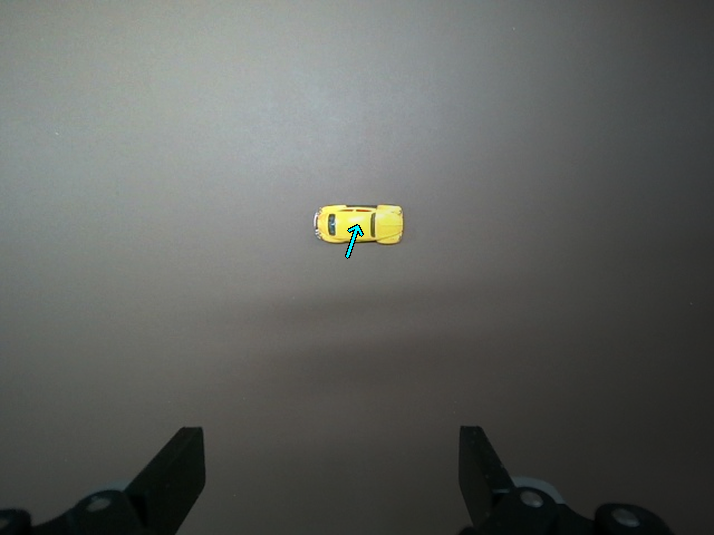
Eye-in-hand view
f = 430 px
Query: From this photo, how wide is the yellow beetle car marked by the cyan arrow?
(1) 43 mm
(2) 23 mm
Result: 1
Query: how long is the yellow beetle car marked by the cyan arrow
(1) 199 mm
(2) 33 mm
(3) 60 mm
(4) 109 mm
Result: 4
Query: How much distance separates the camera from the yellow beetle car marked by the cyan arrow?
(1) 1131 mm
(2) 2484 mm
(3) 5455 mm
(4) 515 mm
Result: 4
